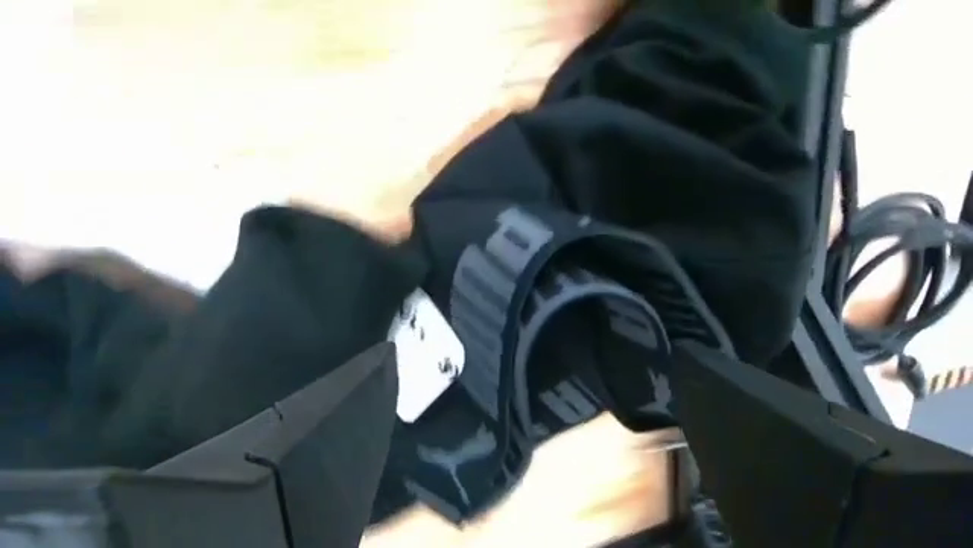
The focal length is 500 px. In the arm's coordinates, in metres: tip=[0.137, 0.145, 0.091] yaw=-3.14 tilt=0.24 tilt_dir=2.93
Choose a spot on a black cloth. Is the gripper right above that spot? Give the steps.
Black cloth: pixel (649, 165)
Spot straight below the gripper: (500, 285)
Error right in the picture ≈ 0.060 m
Error up in the picture ≈ 0.028 m
Picture right, in the arm's axes = (cos(yaw), sin(yaw)) = (cos(-3.14), sin(-3.14)) = (-1.000, -0.002)
Picture up, in the arm's axes = (-sin(yaw), cos(yaw)) = (0.002, -1.000)
Move = error right × picture right + error up × picture up = 0.060 × (-1.000, -0.002) + 0.028 × (0.002, -1.000) = (-0.060, -0.028) m
Goal = tip + move = (0.137, 0.145) + (-0.060, -0.028) = (0.077, 0.117) m
Distance to move = √((-0.060)² + (-0.028)²) = 0.066 m
Lined up (within 0.02 m)? 0.066 ≥ 0.02, so no
